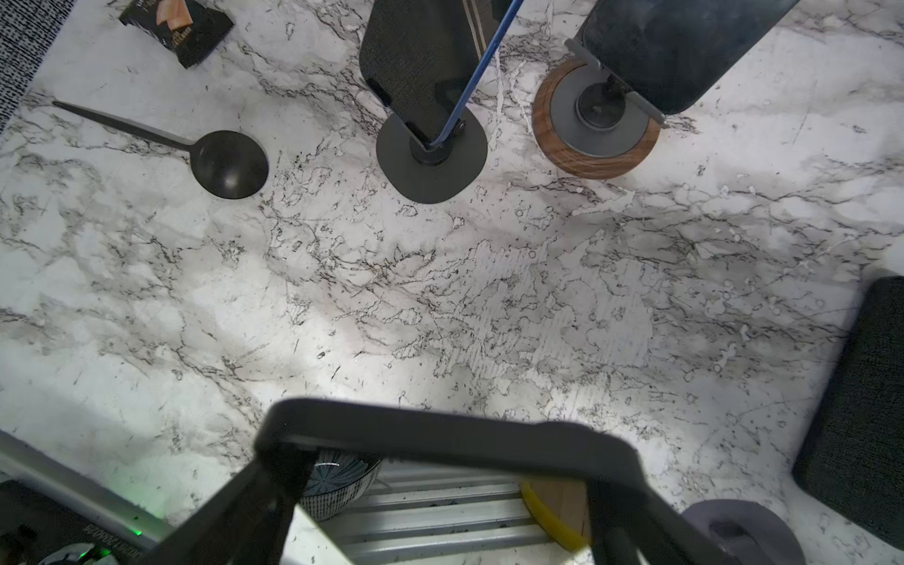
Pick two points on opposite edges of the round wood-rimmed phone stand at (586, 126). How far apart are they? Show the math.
True size ≈ 9.2 cm
Endpoints: (541, 85), (633, 168)
Apparent size = √((633 − 541)² + (168 − 85)²) = 124 px
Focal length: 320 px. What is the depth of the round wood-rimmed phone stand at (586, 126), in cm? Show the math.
Depth = focal length × true size / apparent size = 320 × 9.2 / 124 = 23.7 cm
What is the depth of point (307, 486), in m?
0.083
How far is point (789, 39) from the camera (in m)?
0.250
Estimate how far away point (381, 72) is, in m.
0.186
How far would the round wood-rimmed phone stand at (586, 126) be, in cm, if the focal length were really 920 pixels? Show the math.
Depth = focal length × true size / apparent size = 920 × 9.2 / 124 = 68.3 cm
